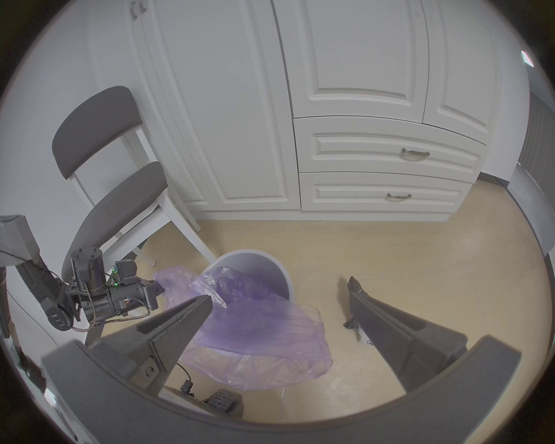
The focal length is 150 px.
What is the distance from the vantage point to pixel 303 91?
313mm

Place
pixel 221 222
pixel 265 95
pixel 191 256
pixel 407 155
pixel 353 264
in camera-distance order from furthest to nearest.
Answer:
pixel 221 222 → pixel 191 256 → pixel 353 264 → pixel 407 155 → pixel 265 95

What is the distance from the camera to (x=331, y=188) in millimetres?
532

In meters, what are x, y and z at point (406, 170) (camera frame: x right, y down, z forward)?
(0.452, -0.180, 0.409)

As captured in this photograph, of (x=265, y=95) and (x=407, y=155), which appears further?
(x=407, y=155)

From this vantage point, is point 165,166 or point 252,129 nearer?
point 252,129

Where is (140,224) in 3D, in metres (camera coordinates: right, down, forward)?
(-0.305, 0.004, 0.261)

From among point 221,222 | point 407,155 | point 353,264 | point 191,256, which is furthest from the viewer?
point 221,222

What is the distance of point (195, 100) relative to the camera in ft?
1.148

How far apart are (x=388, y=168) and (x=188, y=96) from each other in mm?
692

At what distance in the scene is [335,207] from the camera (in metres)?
0.598

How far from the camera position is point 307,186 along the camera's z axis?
1.790ft

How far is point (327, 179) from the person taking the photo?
0.510 metres

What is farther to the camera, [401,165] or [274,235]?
[274,235]

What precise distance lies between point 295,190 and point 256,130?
0.260m

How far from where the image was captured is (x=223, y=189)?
62.3 cm

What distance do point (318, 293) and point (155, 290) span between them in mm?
465

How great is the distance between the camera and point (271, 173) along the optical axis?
53.0 cm

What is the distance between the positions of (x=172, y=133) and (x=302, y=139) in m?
0.476

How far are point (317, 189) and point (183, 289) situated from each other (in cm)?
52.1

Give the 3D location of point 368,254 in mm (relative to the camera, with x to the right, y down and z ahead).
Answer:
(362, 127, 532)

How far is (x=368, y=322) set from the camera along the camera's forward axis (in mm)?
67

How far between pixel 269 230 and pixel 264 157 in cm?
33.6
